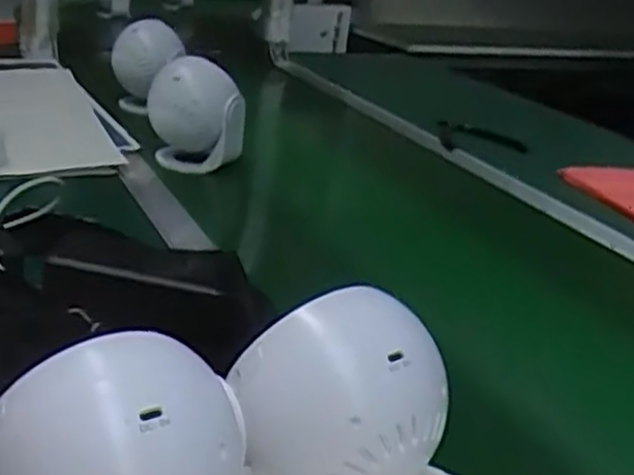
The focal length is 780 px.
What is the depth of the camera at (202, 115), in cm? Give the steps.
Endpoints: (195, 55), (195, 174)
Actual span: about 13.4 cm
Apparent span = 174 - 55 = 119 px
Depth = focal length * actual span / apparent span = 780 * 13.4 / 119 = 87.8 cm
